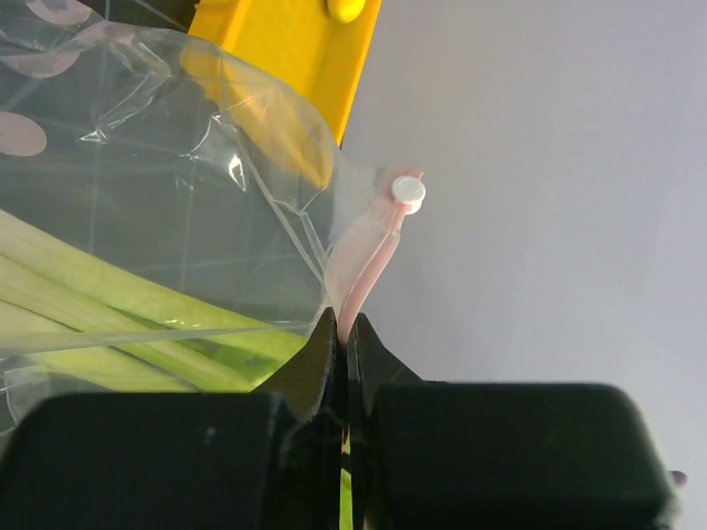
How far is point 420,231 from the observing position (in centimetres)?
74.6

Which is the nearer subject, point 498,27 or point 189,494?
point 189,494

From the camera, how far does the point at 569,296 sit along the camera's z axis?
0.67m

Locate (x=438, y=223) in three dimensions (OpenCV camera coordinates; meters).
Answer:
(0.141, -0.074, 0.735)

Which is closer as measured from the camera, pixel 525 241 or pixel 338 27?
pixel 338 27

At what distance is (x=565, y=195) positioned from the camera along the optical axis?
66.5cm

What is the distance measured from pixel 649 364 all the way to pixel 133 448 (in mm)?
771

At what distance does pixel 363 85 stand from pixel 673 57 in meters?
0.46

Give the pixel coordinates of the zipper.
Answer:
(370, 271)

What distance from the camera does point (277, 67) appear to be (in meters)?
0.52

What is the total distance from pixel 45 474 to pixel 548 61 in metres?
0.79

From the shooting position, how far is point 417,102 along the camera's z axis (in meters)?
0.74

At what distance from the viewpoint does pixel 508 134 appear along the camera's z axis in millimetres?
689

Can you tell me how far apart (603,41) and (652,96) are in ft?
0.36

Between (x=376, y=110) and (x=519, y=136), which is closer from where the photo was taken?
(x=519, y=136)

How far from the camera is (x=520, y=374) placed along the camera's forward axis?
0.70 m

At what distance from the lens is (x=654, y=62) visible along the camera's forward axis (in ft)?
2.02

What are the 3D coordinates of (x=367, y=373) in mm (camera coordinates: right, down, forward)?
(3, 22, 91)
